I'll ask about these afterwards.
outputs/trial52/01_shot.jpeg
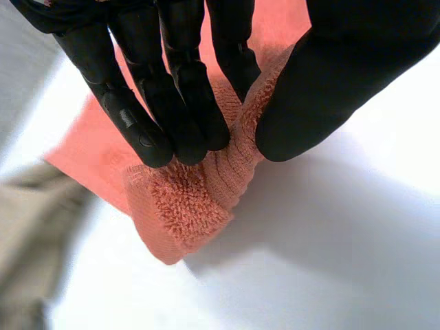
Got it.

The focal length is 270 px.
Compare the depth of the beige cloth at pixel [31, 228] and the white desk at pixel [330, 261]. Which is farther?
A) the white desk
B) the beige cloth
B
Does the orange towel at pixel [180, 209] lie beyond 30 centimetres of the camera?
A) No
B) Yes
A
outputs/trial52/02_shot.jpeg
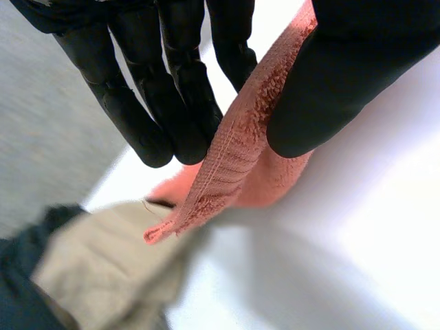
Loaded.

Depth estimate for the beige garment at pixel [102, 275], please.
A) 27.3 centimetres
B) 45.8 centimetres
A
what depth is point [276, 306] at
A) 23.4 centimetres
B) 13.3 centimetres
A
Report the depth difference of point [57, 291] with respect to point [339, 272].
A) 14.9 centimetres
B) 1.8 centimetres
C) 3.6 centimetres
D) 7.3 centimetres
C
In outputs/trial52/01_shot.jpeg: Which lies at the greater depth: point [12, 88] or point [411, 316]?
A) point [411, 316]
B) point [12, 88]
B
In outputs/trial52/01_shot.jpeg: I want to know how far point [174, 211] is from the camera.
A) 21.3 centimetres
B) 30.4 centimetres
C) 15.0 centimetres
C
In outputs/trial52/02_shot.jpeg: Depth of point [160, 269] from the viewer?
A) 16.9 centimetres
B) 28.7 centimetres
B
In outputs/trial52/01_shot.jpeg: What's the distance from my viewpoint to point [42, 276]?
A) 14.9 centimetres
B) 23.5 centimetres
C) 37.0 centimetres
B
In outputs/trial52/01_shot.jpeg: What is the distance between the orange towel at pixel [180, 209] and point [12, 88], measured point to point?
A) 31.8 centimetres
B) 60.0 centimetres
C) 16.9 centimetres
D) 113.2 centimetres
B
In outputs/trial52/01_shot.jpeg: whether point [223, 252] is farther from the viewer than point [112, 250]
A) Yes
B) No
B
